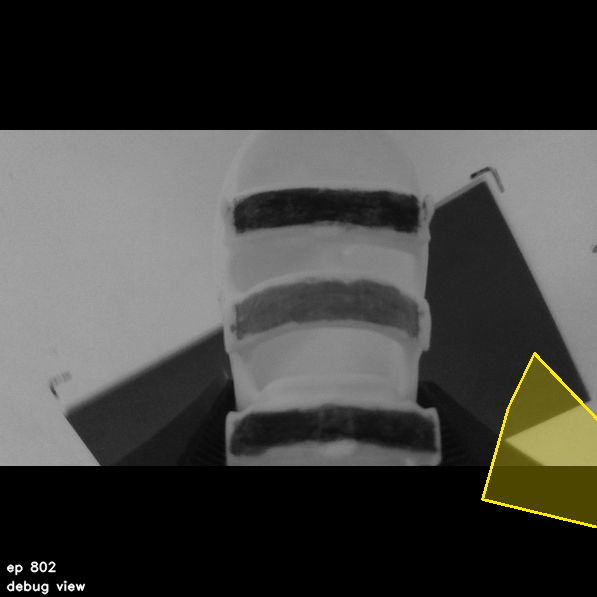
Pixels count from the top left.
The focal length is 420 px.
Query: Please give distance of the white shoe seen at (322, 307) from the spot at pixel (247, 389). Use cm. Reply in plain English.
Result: Close to 2.5cm.
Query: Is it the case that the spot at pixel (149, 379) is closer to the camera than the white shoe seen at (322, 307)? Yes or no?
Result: no
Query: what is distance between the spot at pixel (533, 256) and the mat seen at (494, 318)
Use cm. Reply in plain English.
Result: Around 2.7cm.
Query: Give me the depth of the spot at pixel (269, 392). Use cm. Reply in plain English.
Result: I'd say 9.0cm.
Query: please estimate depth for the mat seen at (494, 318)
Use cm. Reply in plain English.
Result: That's 16.6cm.
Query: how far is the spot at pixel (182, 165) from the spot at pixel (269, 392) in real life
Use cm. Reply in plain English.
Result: It's about 11.4cm.
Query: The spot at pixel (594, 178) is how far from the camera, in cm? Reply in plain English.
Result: 15.8cm or so.
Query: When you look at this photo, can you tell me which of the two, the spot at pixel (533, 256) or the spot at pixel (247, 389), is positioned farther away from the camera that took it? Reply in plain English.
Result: The spot at pixel (533, 256) is farther.
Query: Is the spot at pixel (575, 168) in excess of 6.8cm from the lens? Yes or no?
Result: yes
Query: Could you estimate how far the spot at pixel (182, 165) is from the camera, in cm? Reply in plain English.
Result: Maybe 16.8cm.
